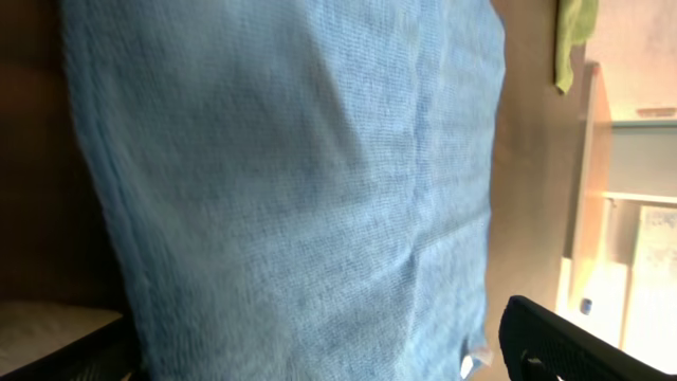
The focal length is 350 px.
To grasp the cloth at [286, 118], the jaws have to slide left.
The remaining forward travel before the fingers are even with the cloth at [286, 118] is 5 centimetres.
